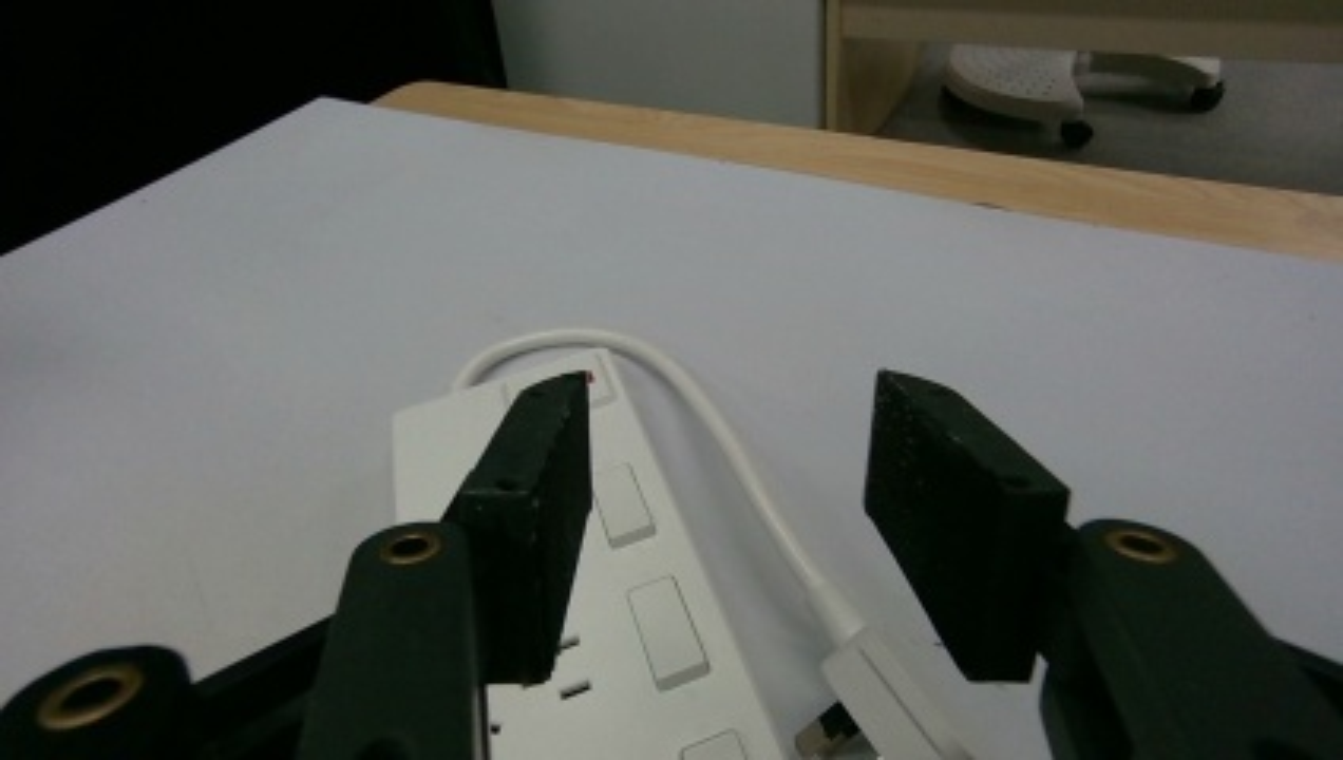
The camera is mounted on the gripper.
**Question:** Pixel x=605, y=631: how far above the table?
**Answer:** 2.5 cm.

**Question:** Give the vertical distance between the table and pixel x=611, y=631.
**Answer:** 2.5 cm.

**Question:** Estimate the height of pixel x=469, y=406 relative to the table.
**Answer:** 2.4 cm.

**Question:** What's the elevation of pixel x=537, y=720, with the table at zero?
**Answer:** 2.5 cm.

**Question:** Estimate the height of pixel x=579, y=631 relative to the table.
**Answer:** 2.5 cm.

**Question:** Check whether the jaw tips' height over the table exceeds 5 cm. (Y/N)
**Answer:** Y.

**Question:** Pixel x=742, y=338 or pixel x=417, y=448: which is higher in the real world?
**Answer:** Pixel x=417, y=448.

